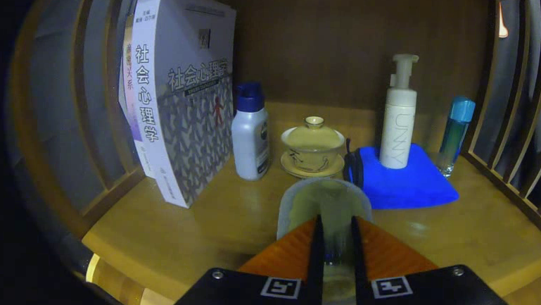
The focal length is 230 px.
**Question:** Guess how far the lidded teacup at pixel 313,145 is from the lens. (in centimetres)
**Answer:** 27.1

**Question:** Quick one: the spot at pixel 160,102 or the spot at pixel 326,51, which is farther out from the camera?
**Answer:** spot at pixel 326,51

**Question:** the depth at the spot at pixel 404,234? (in centimetres)
**Answer:** 19.6

**Question:** Now find how far the spot at pixel 442,192 is from the lidded teacup at pixel 313,145. (in centimetres)
**Answer:** 17.4

**Question:** Seen from the camera, which is farther off, the spot at pixel 425,91 or the spot at pixel 442,192?
**Answer:** spot at pixel 425,91

**Question:** Measure the straight-line distance from the spot at pixel 425,91 to the spot at pixel 404,234. (in centimetres)
**Answer:** 26.8

**Question:** Work out how far the spot at pixel 440,132 is from the camera's viewpoint. (in centimetres)
**Answer:** 32.9

